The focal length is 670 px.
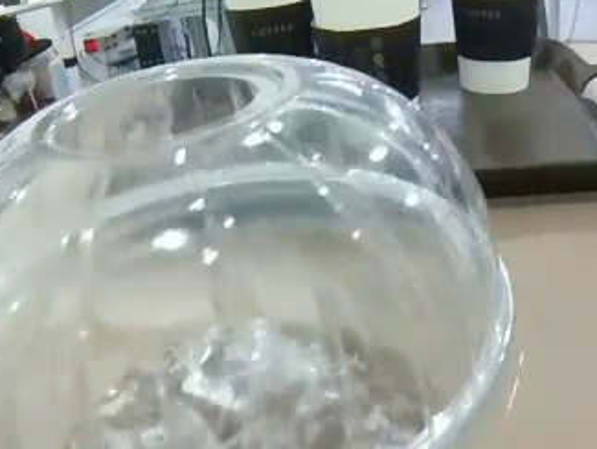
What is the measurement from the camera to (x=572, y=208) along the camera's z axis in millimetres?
386

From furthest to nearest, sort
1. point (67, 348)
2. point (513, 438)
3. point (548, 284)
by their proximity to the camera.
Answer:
point (548, 284) > point (513, 438) > point (67, 348)

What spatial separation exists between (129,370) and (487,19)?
51.9 centimetres

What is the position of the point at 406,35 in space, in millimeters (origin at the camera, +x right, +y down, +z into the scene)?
(72, -129, 439)

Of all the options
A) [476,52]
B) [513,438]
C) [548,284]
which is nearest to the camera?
[513,438]

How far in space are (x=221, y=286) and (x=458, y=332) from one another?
2.7 centimetres

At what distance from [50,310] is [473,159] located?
0.41 meters

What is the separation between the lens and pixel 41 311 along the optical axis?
0.229 ft

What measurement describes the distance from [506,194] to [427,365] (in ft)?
1.17

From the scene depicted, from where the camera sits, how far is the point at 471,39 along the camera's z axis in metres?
0.54

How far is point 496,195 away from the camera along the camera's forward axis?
405 millimetres

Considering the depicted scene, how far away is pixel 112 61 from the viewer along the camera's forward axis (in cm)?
255.6

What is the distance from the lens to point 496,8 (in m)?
0.51

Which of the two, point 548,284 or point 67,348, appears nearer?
point 67,348

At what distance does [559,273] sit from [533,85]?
0.29 metres

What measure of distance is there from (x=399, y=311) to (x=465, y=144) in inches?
16.67

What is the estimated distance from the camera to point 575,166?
38.2cm

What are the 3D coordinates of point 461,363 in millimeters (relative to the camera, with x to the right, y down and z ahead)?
(18, 16, 72)

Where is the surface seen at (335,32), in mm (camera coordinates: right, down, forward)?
(24, -130, 439)

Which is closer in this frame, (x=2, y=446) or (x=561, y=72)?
(x=2, y=446)

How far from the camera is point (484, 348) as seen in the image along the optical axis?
74 millimetres

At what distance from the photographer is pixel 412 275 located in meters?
0.07

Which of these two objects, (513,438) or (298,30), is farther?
(298,30)
